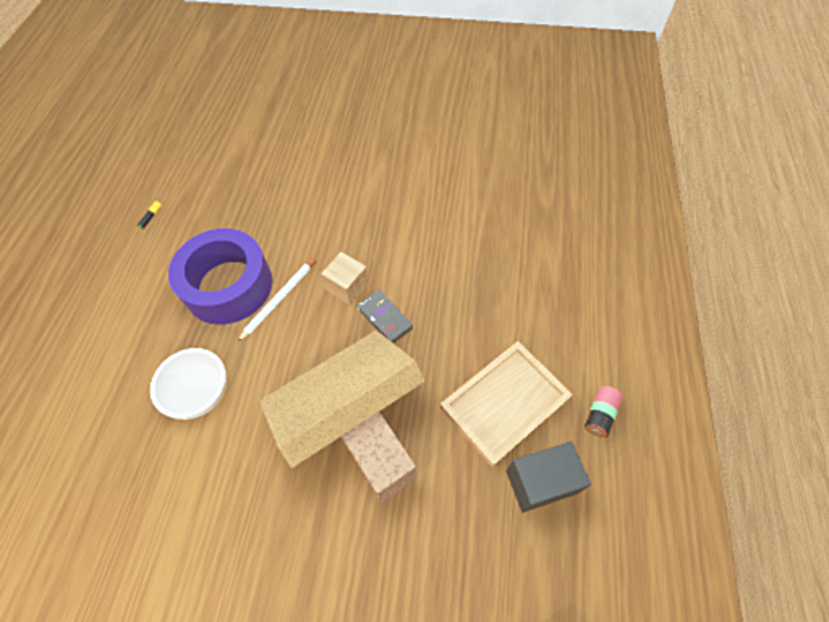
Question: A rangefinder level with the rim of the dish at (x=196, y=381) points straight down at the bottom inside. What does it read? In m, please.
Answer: 0.022

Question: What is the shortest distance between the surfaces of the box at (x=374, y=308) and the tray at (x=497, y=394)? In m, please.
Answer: 0.097

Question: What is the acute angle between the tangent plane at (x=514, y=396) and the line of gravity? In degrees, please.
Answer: 90

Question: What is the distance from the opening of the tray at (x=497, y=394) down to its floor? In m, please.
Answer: 0.008

